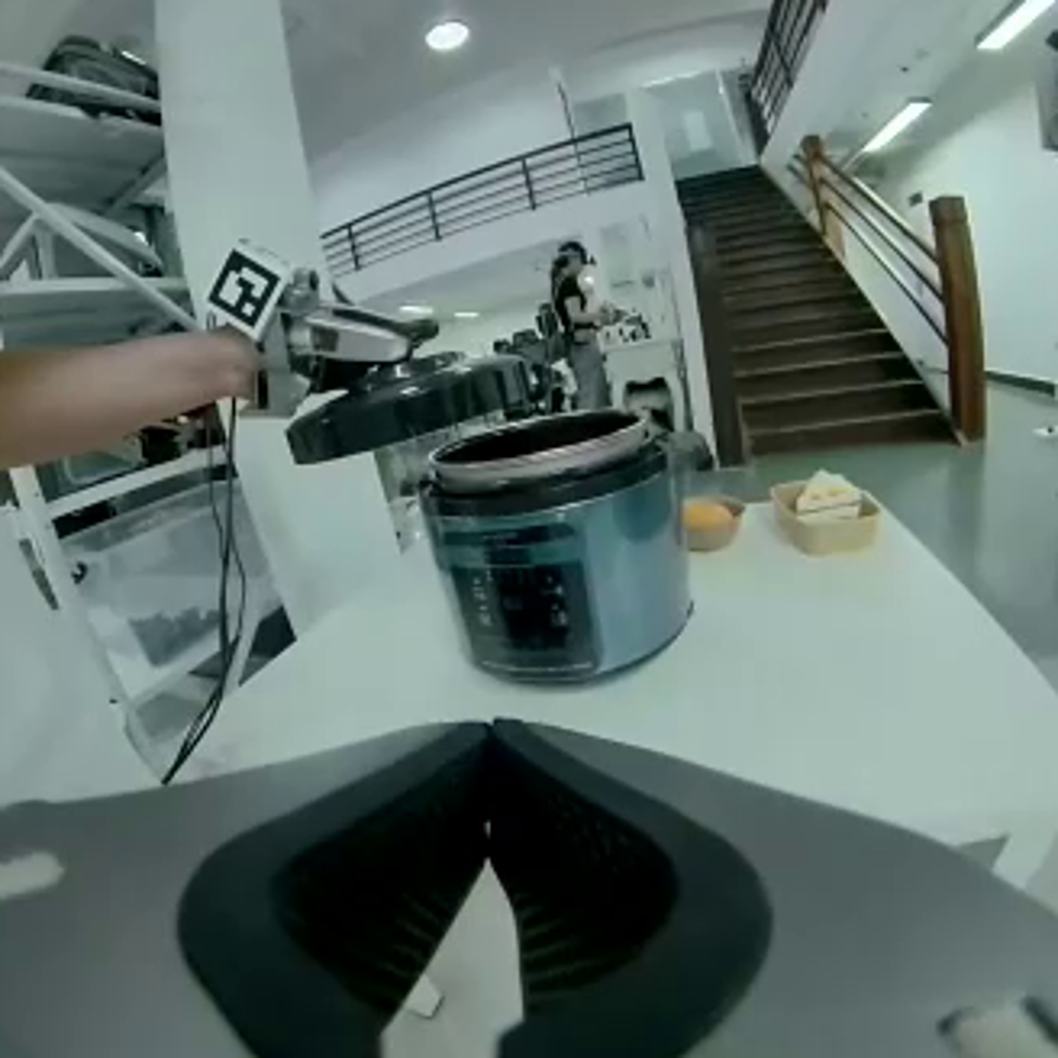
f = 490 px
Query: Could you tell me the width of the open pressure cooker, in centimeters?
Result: Approx. 21.0 cm
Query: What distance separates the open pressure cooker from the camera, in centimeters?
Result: Approx. 36.1 cm
